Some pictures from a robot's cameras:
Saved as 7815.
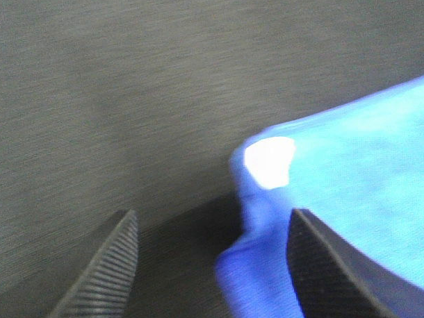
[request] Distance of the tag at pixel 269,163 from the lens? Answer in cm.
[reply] 21.5cm.
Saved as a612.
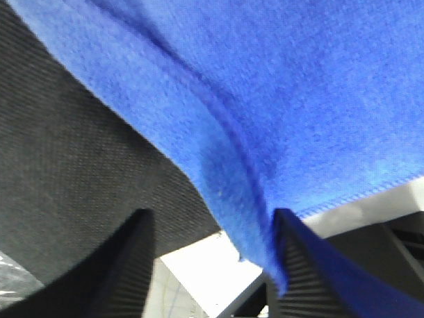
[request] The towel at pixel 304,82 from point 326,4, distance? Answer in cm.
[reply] 2.6cm.
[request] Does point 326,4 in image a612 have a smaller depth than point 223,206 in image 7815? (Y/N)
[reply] Y.
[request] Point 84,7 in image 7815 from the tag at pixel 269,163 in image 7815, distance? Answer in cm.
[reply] 19.4cm.
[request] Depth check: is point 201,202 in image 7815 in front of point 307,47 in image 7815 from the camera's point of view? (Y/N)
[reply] Y.
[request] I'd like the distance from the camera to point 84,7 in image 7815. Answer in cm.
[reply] 27.2cm.
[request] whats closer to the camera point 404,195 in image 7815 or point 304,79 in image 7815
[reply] Point 404,195 in image 7815.
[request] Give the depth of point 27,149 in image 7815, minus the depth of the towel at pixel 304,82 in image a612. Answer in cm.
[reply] 9.0cm.
